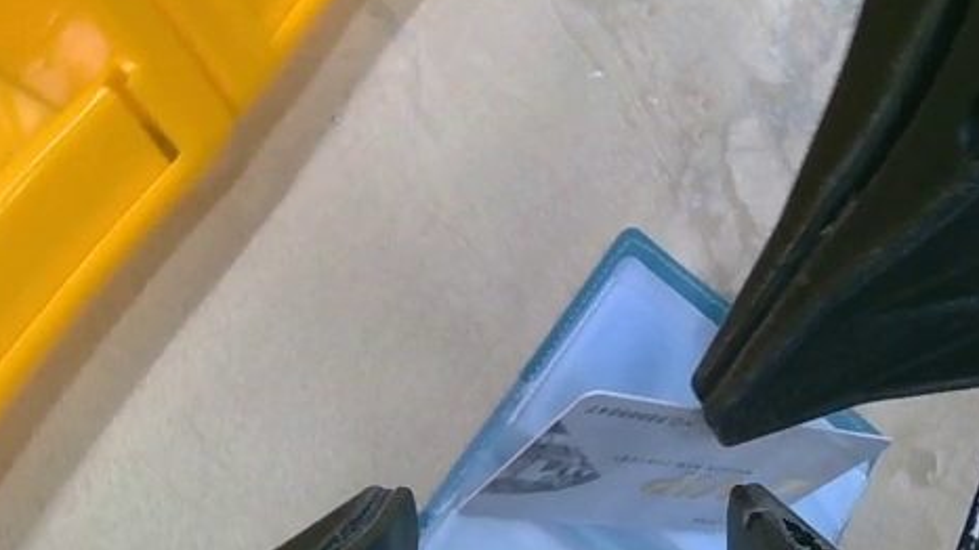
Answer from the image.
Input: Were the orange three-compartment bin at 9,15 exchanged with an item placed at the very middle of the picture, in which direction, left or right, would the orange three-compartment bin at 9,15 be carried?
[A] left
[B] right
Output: B
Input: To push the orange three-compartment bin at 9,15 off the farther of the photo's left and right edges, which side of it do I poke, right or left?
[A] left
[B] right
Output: A
